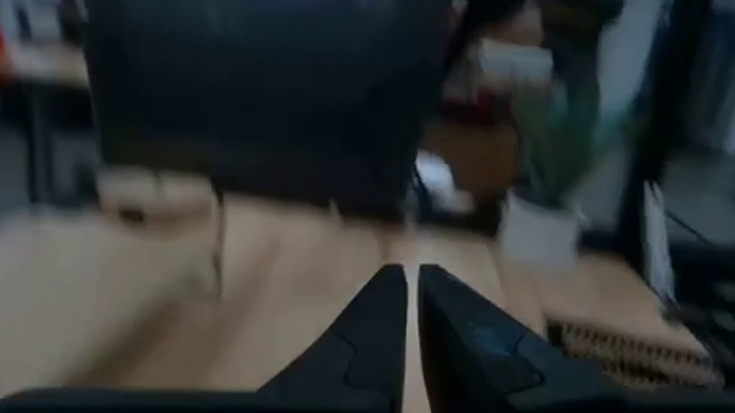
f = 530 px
The distance separating the surface at [257, 210] and the surface at [77, 228] is roughly 10 in.
The distance separating the surface at [651, 192] and the surface at [348, 168] is roughly 23 in.
The distance separating the surface at [137, 191] and the surface at [41, 275] is roughly 11 in.
The depth of the surface at [257, 210] exceeds that of the surface at [41, 275] by 13 in.
The camera's distance to the surface at [327, 283] comes out to 22 in.
The surface at [348, 168] sits 12 in from the camera.
